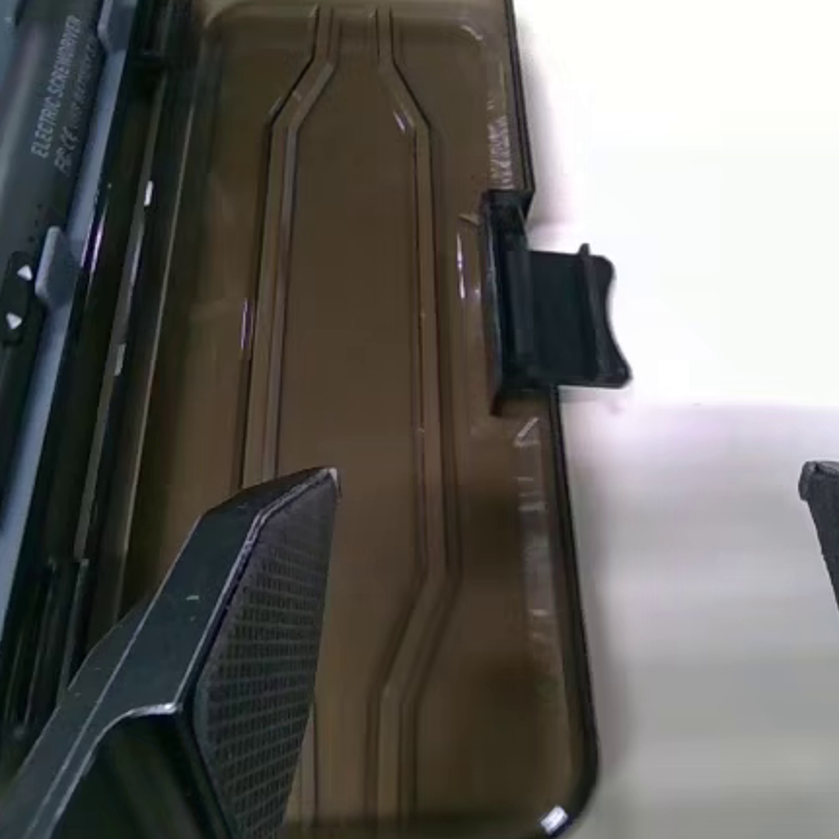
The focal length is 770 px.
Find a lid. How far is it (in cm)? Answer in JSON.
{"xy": [347, 306], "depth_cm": 16.4}
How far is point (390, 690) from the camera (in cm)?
12.9
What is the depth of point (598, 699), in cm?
13.1
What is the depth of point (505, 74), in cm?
20.3
